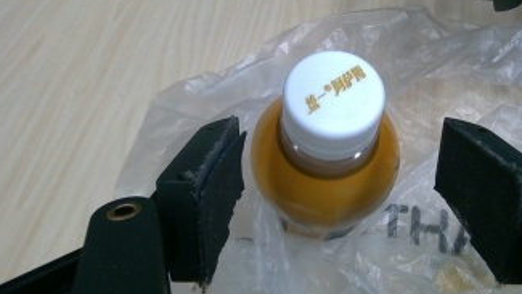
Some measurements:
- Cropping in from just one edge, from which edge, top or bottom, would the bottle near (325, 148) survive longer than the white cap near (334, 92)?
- top
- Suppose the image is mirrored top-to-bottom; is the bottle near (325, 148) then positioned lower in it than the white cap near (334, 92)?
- no
